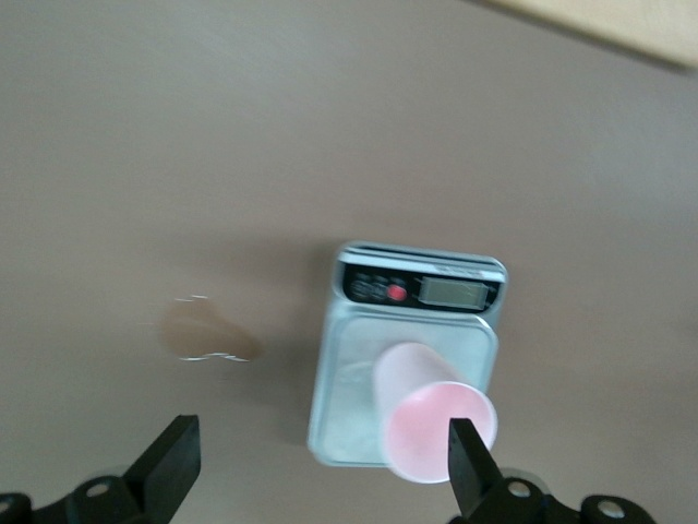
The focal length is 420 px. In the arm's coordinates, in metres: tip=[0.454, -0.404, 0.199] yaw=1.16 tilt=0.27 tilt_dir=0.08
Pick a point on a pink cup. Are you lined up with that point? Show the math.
Pink cup: pixel (420, 392)
Where the gripper would land: (308, 265)
Gap right in the picture ≈ 0.066 m
Gap up in the picture ≈ -0.056 m
Picture right, in the arm's axes = (cos(yaw), sin(yaw)) = (cos(1.16), sin(1.16)) = (0.399, 0.917)
Picture up, in the arm's axes = (-sin(yaw), cos(yaw)) = (-0.917, 0.399)
Move = gap right × picture right + gap up × picture up = 0.066 × (0.399, 0.917) + (-0.056) × (-0.917, 0.399) = (0.078, 0.038) m
Target = tip + move = (0.454, -0.404) + (0.078, 0.038) = (0.532, -0.366) m
Length of the move = √(0.078² + 0.038²) = 0.087 m
Lined up (within 0.02 m)? 0.087 ≥ 0.02, so no
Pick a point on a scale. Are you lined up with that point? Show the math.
Scale: pixel (396, 294)
Where the gripper would land: (308, 265)
Gap right in the picture ≈ 0.070 m
Gap up in the picture ≈ -0.022 m
Picture right, in the arm's axes = (cos(yaw), sin(yaw)) = (cos(1.16), sin(1.16)) = (0.399, 0.917)
Picture up, in the arm's axes = (-sin(yaw), cos(yaw)) = (-0.917, 0.399)
Move = gap right × picture right + gap up × picture up = 0.070 × (0.399, 0.917) + (-0.022) × (-0.917, 0.399) = (0.048, 0.055) m
Target = tip + move = (0.454, -0.404) + (0.048, 0.055) = (0.502, -0.349) m
Length of the move = √(0.048² + 0.055²) = 0.073 m
Lined up (within 0.02 m)? 0.073 ≥ 0.02, so no
